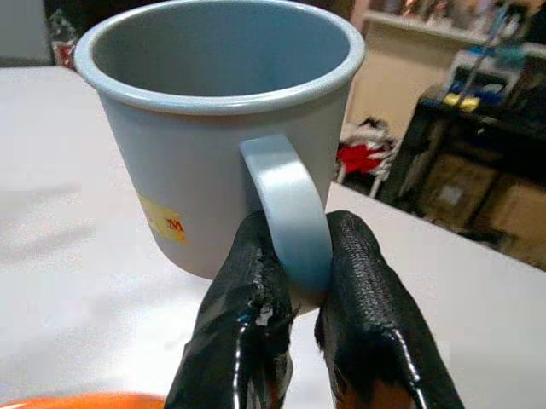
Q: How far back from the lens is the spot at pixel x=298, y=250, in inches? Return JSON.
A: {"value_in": 3}
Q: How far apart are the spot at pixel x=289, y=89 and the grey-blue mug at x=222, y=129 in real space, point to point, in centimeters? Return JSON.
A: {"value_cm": 2}
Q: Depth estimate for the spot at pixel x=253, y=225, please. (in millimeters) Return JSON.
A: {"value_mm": 79}
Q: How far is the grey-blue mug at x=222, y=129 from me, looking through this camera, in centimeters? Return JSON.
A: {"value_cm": 8}
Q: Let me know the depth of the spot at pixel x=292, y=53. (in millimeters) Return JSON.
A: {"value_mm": 135}
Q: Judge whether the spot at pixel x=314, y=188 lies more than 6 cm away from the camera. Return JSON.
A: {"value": true}
